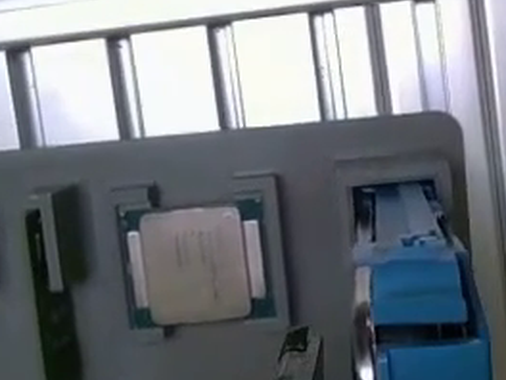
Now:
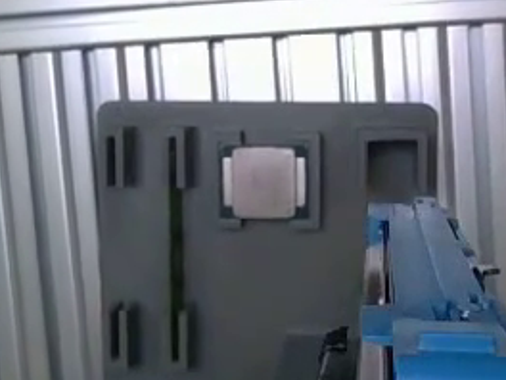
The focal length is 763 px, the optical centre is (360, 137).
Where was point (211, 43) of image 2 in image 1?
[112, 41]
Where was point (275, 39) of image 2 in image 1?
[212, 28]
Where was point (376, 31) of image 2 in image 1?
[371, 6]
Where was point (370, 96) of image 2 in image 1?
[367, 112]
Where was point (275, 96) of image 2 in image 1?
[217, 123]
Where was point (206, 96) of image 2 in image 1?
[110, 133]
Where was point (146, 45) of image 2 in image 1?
[9, 50]
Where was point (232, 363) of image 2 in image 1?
out of view
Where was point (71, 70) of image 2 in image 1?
out of view
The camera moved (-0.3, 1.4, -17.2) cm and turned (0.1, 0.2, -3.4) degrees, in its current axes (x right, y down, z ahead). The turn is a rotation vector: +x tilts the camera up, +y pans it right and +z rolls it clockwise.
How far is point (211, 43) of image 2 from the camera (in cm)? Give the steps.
In image 1: (112, 41)
Lens distortion: small
Without the rotation = (112, 41) rotated by (-0.1, -0.2, 3.4) degrees = (115, 28)
Disparity in x = 115 - 211 = -96 px
Pixels from centre = 115 - 360 = -245 px
Depth = (focal length * move right - pixels from centre * move ahead) / disparity = (763 * (-0.3) - (-245) * (-17.2)) / (-96) = (-228.9 - 4214) / (-96) = -4442.9 / (-96) = 46.3 cm
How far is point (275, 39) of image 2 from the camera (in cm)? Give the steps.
In image 1: (212, 28)
Lens distortion: small
Without the rotation = (212, 28) rotated by (-0.1, -0.2, 3.4) degrees = (216, 21)
Disparity in x = 216 - 275 = -59 px
Pixels from centre = 216 - 360 = -144 px
Depth = (focal length * move right - pixels from centre * move ahead) / disparity = (763 * (-0.3) - (-144) * (-17.2)) / (-59) = (-228.9 - 2476.8) / (-59) = -2705.7 / (-59) = 45.9 cm
